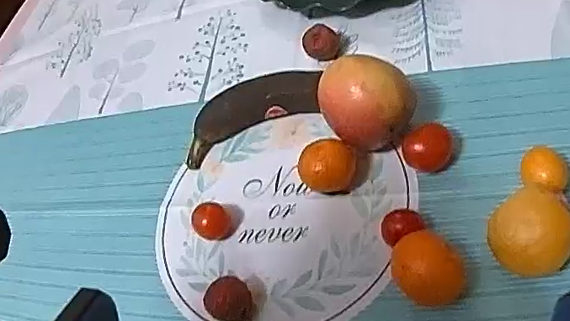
**one word, left or right: which side of the small mandarin is the dark red fruit seen at 231,298 on in the picture?**
Left

**Which way must the dark banana move to reach the apple, left or right?**
Right

**Imagine someone sliding the yellow citrus over to the dark red fruit seen at 231,298. Right or left, in the image?**
Left

